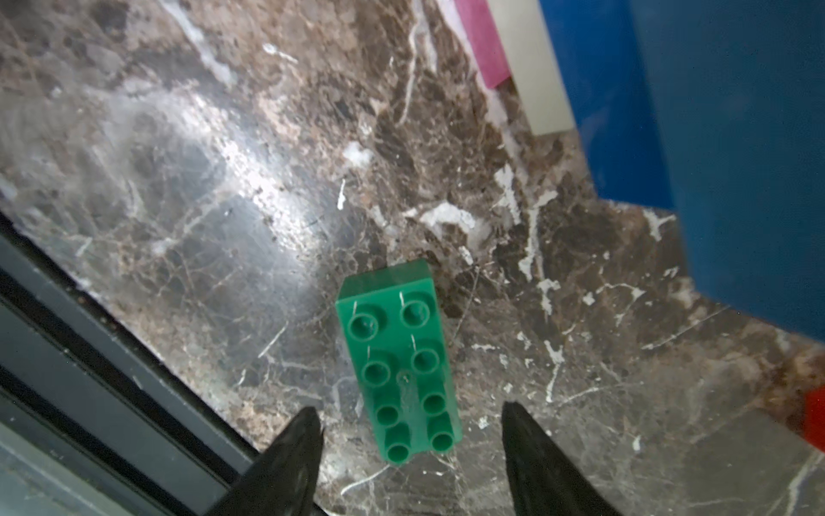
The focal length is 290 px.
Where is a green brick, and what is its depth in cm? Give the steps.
Location: (388, 303)
Endpoints: (356, 374), (446, 352)
Size in the image = √((446 - 356)² + (374 - 352)²) = 93 px
Real size ≈ 3.0 cm
Depth = focal length × real size / size in the image = 290 × 3.0 / 93 = 9.4 cm
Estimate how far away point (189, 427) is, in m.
0.117
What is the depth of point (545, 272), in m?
0.114
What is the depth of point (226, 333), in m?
0.109
